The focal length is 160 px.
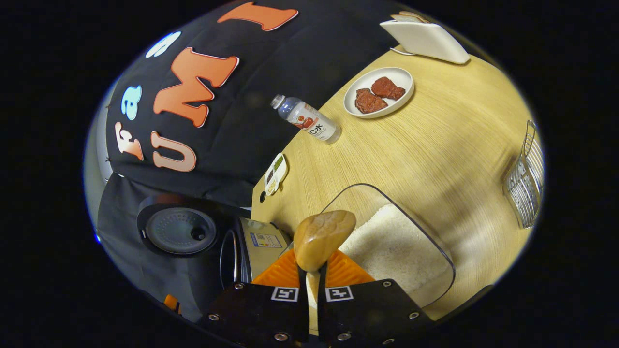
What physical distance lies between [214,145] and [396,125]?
76.9cm

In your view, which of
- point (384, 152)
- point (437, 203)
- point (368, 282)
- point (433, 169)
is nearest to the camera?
point (368, 282)

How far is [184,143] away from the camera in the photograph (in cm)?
59.6

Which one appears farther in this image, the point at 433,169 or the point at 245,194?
the point at 245,194

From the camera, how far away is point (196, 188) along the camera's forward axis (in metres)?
0.922

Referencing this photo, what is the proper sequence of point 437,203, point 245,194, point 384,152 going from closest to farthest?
point 437,203, point 384,152, point 245,194

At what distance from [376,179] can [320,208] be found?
15.7 cm

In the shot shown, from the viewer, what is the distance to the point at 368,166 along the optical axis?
29.6cm

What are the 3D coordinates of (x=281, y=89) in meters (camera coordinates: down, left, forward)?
(-0.389, 0.114, 0.511)

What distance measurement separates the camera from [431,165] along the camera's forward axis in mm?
189

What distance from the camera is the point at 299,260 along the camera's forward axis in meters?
0.091

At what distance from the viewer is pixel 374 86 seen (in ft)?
1.075

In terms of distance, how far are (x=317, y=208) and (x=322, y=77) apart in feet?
1.790

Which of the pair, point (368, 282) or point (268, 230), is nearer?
point (368, 282)

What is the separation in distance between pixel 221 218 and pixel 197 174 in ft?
2.389

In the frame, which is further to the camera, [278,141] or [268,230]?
[278,141]

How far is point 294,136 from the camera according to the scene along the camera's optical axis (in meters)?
0.720

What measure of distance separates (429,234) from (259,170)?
877 mm

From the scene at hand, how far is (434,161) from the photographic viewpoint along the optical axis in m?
0.184

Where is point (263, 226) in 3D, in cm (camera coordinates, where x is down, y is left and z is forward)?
(13.3, 11.1, 33.8)

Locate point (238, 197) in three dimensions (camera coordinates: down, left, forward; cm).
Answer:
(18.1, 56.5, 112.1)

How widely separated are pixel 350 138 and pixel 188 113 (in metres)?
0.673

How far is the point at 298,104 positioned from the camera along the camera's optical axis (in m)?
0.318
